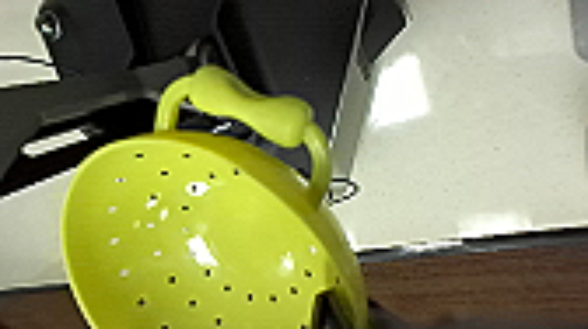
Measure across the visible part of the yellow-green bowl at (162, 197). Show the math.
Actual size ≈ 11.4 cm
Edge pixels: (68, 197), (323, 197)
Apparent size = 323 - 68 = 255 px
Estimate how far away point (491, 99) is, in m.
0.67
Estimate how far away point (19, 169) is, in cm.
23.5
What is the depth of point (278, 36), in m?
0.45
